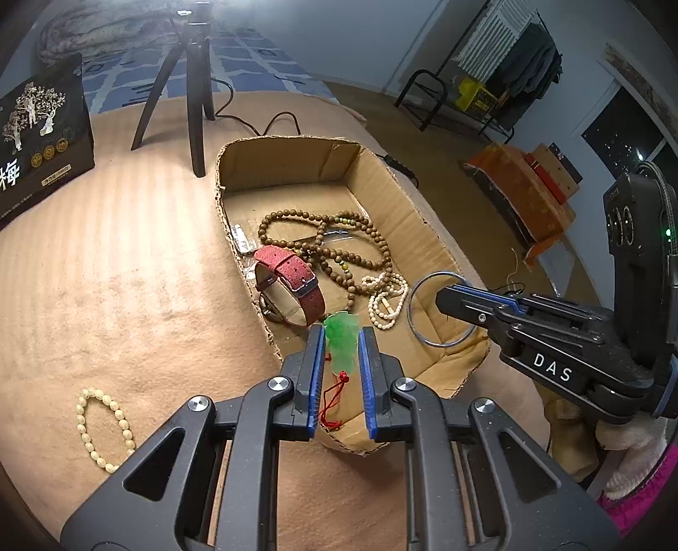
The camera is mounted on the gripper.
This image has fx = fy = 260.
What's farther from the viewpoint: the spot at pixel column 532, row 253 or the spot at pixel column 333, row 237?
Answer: The spot at pixel column 532, row 253
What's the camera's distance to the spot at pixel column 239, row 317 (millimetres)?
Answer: ~194 millimeters
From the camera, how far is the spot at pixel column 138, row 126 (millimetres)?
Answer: ~221 millimeters
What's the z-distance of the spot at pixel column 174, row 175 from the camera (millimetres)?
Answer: ~241 millimeters
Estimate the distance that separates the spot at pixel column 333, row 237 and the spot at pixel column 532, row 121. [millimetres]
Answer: ~3291 millimeters
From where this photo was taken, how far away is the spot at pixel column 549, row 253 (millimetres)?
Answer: ~1445 millimeters
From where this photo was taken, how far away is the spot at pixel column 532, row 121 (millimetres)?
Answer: ~2043 millimeters
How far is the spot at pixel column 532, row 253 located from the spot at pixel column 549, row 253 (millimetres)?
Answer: ~522 millimeters
